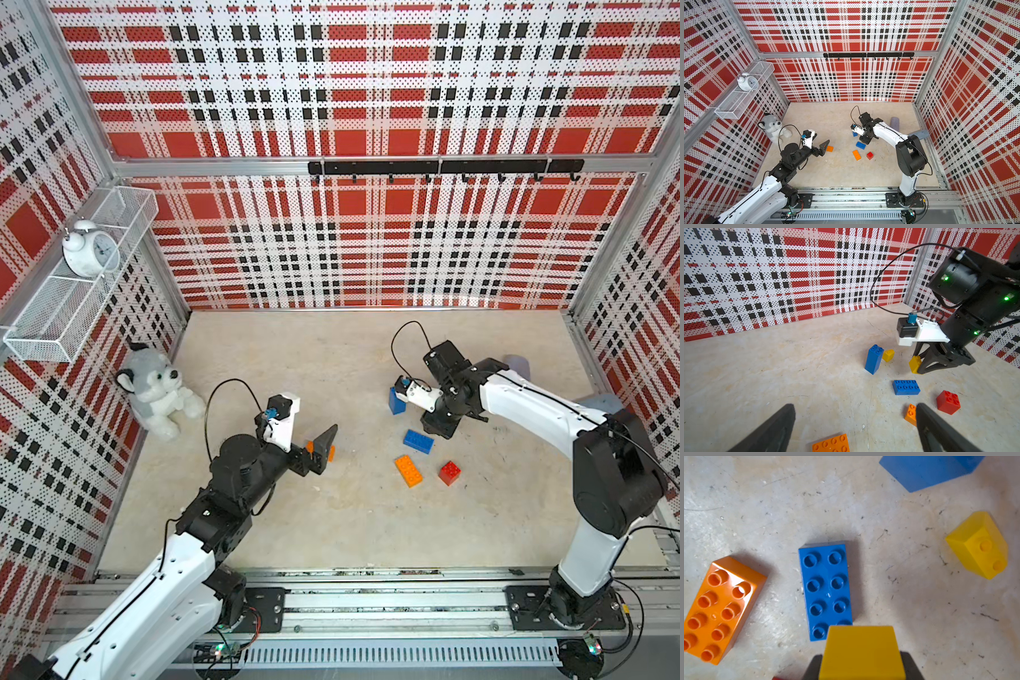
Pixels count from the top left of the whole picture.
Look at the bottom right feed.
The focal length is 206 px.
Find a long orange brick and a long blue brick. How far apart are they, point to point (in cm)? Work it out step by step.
Long orange brick: at (718, 608), depth ≈ 14.1 cm
Long blue brick: at (826, 589), depth ≈ 14.4 cm
Offset in the image plane ≈ 7.4 cm
Depth offset = 14.4 − 14.1 = 0.3 cm
Total distance = √(offset in the image plane² + depth offset²) = √(7.4² + 0.3²) = 7.4 cm
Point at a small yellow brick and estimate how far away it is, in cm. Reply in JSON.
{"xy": [859, 646], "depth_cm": 9.0}
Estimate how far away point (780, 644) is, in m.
0.168
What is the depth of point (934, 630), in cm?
17.7
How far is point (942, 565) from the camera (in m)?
0.169
